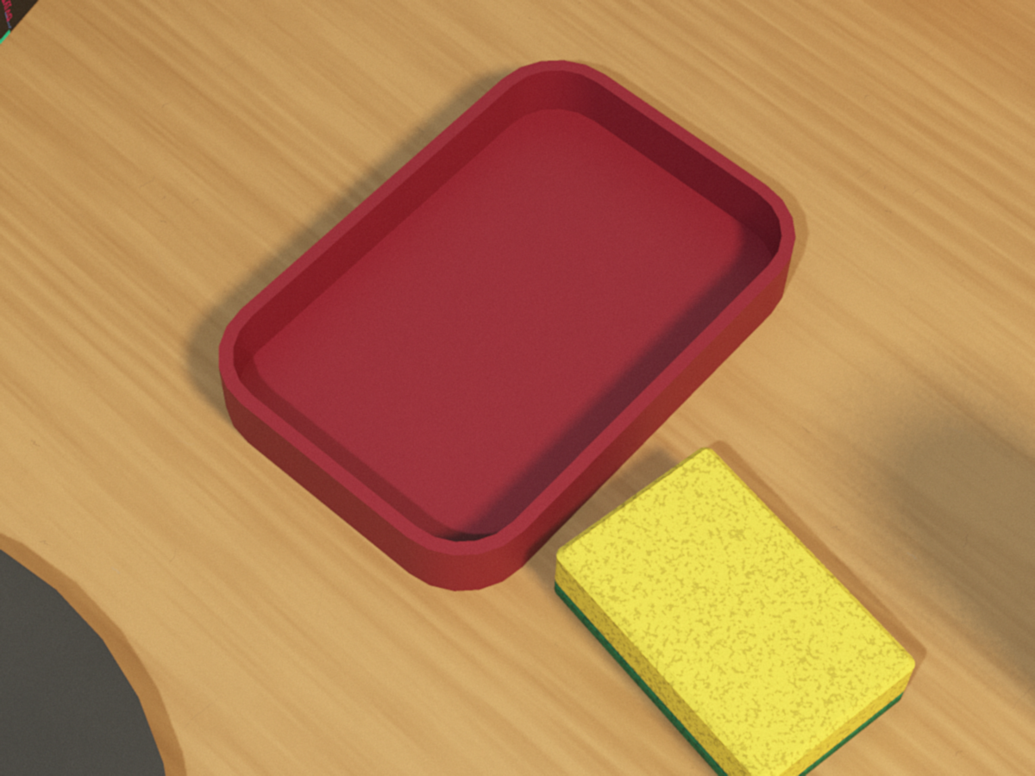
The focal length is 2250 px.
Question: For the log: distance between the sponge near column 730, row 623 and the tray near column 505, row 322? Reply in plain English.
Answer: roughly 13.2 cm

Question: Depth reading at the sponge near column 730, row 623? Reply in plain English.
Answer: 63.1 cm or so.

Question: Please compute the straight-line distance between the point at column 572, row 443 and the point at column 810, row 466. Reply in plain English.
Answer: That's roughly 7.3 cm.

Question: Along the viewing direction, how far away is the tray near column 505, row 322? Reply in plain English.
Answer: That's 70.8 cm.

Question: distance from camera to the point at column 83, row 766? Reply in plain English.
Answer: Around 61.9 cm.

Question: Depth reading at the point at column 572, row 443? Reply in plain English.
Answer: About 68.6 cm.

